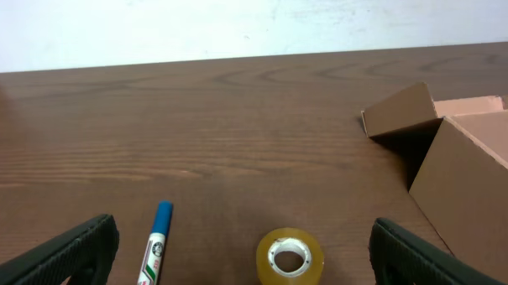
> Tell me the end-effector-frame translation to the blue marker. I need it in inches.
Left: 3.1 inches; down: 5.1 inches; forward: 3.3 inches.
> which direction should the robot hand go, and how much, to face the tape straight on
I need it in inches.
Right: 1.6 inches; down: 4.5 inches.
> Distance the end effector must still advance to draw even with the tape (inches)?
4.1 inches.
